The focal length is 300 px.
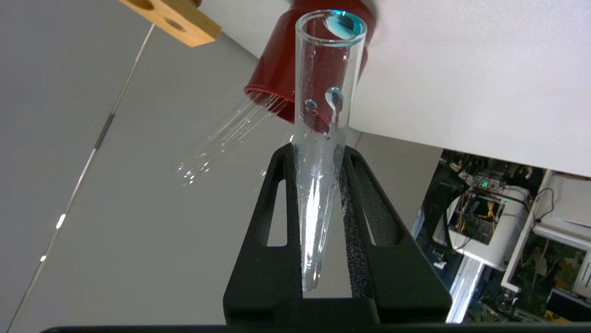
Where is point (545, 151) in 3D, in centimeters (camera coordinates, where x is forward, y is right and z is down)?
(32.2, 27.6, -1.4)

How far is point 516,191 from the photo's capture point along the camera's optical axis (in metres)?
2.35

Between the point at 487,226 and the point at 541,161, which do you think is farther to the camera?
the point at 487,226

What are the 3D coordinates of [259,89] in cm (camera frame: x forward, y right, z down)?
(21.0, -2.3, -5.2)

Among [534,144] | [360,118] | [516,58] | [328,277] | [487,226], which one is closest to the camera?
[516,58]

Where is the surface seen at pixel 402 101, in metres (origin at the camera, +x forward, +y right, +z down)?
(0.362, 0.134, -0.077)

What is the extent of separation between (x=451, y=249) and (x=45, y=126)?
2.97m

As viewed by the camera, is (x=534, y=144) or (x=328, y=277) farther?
(x=328, y=277)

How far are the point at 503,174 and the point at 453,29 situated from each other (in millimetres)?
2775

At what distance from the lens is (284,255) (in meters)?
0.08

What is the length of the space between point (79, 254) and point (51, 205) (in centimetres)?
6.9

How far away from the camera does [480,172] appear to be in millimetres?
2570

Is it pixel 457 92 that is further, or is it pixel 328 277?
pixel 328 277

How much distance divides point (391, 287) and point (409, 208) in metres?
0.83

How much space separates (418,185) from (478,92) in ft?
2.00

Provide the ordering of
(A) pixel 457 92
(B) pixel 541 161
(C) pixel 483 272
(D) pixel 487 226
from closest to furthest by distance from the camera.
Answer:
(A) pixel 457 92, (B) pixel 541 161, (D) pixel 487 226, (C) pixel 483 272

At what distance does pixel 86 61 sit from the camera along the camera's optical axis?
31.3cm

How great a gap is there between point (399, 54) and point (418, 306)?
248 mm

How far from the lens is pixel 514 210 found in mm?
2328

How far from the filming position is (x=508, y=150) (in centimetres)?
35.9

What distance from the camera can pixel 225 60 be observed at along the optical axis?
0.41m

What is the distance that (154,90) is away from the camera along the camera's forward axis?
363 millimetres

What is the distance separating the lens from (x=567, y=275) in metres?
2.39
